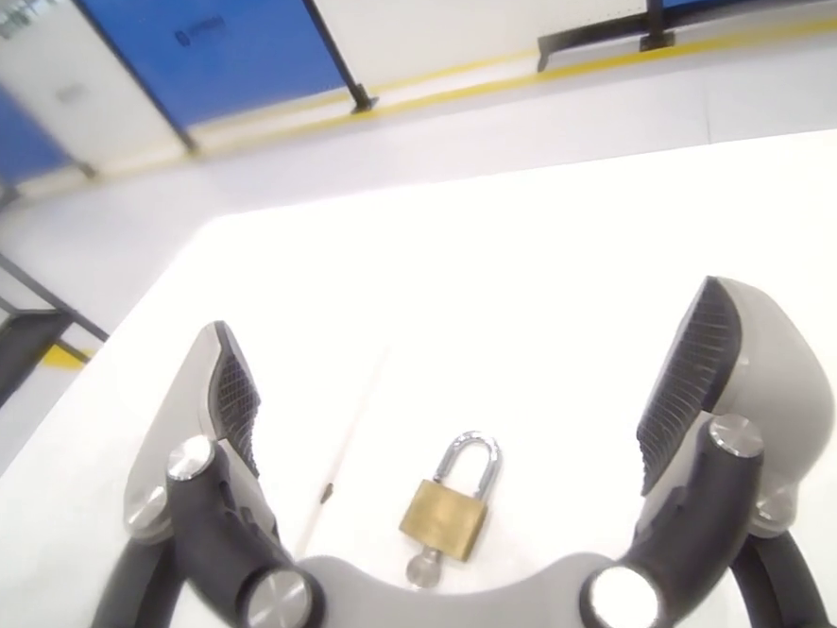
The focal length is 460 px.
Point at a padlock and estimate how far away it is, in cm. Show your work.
Pixel: (443, 518)
Endpoints: (430, 549), (480, 433)
Apparent size = √((480 − 430)² + (549 − 433)²) = 126 px
Actual size ≈ 7.5 cm
Distance from the camera = focal length × actual size / apparent size = 460 × 7.5 / 126 = 27.4 cm
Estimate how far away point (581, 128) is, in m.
1.606
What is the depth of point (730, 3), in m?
1.618
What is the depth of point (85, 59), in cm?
247.4
